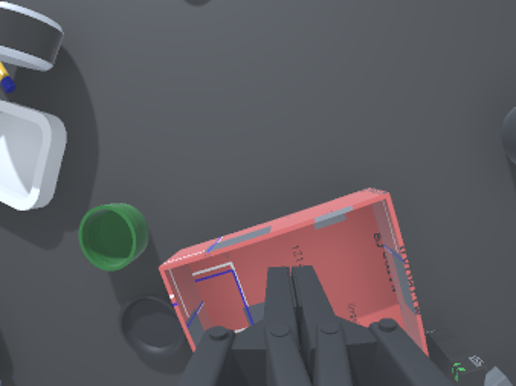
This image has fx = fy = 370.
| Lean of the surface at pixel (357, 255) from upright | 90° |
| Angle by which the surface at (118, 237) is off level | 0° |
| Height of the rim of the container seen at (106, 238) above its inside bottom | 0.025 m |
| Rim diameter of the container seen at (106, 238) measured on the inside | 0.041 m |
